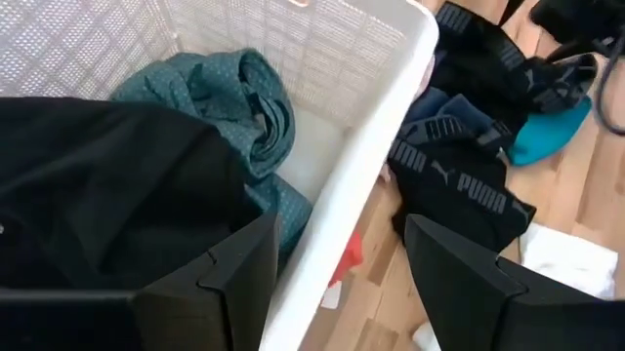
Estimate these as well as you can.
Query: In a per-half count of items, which half's total, right or left, does the black cloth at (107, 185) add to?
Result: Left
Query: Pushing the black cloth at (107, 185) leftward: does that bring it nearer the image centre?
Result: No
